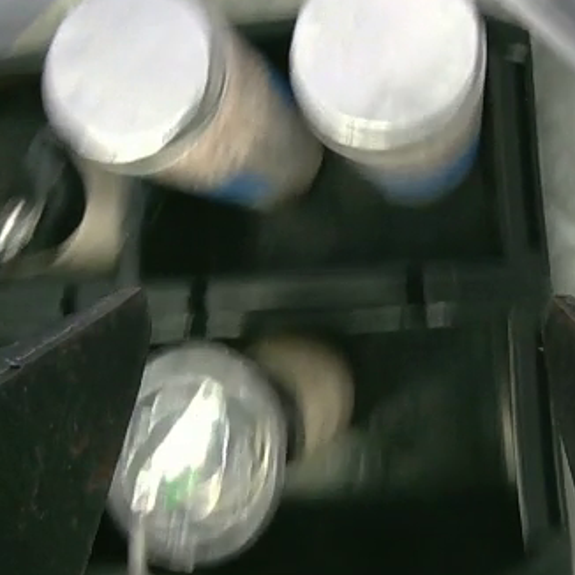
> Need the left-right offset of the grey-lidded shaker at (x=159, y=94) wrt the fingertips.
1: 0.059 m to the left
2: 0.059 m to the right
1
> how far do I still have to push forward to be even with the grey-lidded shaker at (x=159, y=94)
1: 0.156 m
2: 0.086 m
2
